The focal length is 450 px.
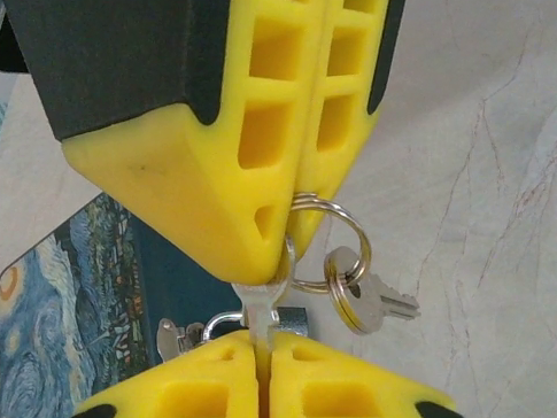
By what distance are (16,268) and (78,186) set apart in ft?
0.47

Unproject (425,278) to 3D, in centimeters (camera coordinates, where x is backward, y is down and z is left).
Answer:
(-20.1, 3.0, -6.4)

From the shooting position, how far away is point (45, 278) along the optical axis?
23.8 cm

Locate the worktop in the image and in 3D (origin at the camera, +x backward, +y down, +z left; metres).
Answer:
(543,139), at (-0.188, -0.029, -0.110)

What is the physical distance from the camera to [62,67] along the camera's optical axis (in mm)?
67

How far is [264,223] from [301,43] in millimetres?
28

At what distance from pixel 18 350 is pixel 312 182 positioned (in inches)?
8.85

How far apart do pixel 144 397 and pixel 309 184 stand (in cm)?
4.2

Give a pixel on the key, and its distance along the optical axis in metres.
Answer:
[265,306], 0.086 metres

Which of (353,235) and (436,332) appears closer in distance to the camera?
(436,332)

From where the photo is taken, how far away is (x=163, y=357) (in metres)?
0.18

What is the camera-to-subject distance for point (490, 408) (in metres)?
0.17

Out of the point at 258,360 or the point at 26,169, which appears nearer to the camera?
the point at 258,360

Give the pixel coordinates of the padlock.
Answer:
(227, 323)

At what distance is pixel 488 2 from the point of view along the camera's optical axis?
0.711 ft

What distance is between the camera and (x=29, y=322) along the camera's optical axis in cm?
23.6

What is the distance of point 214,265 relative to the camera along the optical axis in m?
0.08

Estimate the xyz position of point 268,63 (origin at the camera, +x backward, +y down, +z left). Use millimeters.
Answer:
(-66, -22, 2)

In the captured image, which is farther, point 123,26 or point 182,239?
point 182,239

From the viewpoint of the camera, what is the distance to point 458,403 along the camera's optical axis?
182 mm
